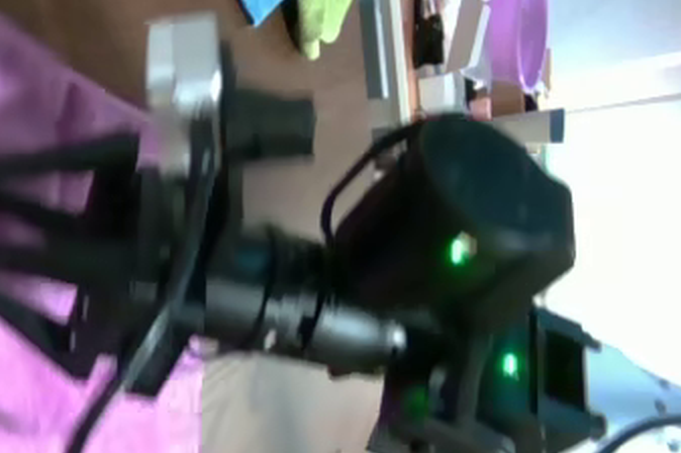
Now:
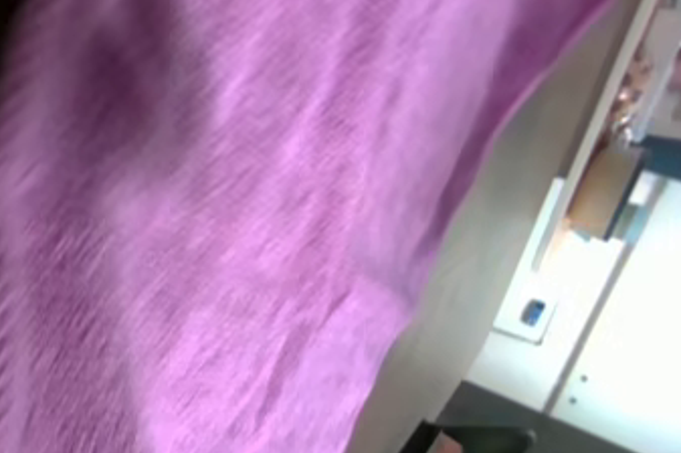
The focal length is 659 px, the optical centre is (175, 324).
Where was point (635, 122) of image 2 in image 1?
hidden
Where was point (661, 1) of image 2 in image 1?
[418, 73]
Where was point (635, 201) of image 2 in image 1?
hidden
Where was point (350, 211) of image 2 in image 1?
hidden
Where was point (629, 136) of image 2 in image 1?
hidden
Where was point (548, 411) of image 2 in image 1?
hidden
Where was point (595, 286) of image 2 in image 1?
hidden
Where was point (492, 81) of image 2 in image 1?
hidden
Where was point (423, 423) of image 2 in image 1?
out of view
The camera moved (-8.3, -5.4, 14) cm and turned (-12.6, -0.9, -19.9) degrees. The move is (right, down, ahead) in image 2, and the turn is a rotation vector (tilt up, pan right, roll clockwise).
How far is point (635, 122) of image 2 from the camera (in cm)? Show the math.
In image 1: hidden, so can't triangulate
Depth by eye ≈ 110.5 cm
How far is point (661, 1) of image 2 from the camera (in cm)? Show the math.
In image 1: (418, 73)
Lens distortion: too large to triangulate
Depth by eye ≈ 103.3 cm
